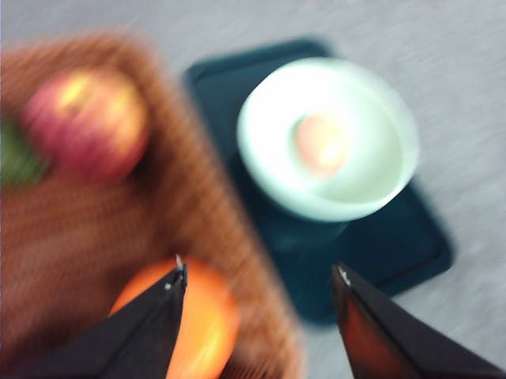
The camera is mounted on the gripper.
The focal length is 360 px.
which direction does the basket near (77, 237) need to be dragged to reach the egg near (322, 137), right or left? Right.
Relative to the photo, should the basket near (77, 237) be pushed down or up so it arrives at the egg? Up.
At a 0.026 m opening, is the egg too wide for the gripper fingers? Yes.
